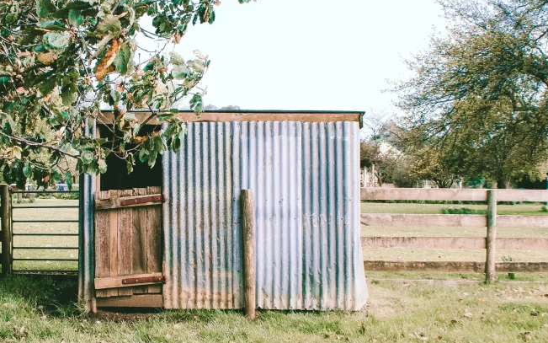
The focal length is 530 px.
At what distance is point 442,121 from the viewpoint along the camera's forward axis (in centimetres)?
1907

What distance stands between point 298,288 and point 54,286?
343cm

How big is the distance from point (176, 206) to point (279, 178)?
1320 millimetres

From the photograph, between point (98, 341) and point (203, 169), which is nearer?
point (98, 341)

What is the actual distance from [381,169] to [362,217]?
36.2 metres

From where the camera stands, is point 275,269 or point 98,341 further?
point 275,269

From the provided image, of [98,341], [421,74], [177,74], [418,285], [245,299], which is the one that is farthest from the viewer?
[421,74]

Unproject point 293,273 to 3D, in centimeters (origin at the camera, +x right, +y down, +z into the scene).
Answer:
(23, 125, 647)

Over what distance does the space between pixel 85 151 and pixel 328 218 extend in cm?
384

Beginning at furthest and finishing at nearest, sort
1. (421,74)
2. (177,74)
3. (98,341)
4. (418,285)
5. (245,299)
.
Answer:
(421,74)
(418,285)
(245,299)
(98,341)
(177,74)

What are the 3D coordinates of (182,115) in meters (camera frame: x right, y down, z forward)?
(-1.11, -0.68, 6.29)

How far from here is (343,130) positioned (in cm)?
662

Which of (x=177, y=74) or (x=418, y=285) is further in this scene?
(x=418, y=285)

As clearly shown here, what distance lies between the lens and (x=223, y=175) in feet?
21.2

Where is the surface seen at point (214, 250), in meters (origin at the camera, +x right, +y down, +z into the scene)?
(-0.73, 0.97, 6.38)

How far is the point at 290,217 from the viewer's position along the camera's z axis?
6.54 metres

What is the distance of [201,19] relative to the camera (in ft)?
13.4

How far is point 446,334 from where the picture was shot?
568cm

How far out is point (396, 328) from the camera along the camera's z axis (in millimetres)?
5809

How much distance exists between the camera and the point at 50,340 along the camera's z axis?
505 centimetres

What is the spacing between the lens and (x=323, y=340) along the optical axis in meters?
5.41

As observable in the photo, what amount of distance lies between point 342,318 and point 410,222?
2.57m

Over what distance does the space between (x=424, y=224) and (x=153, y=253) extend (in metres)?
4.19
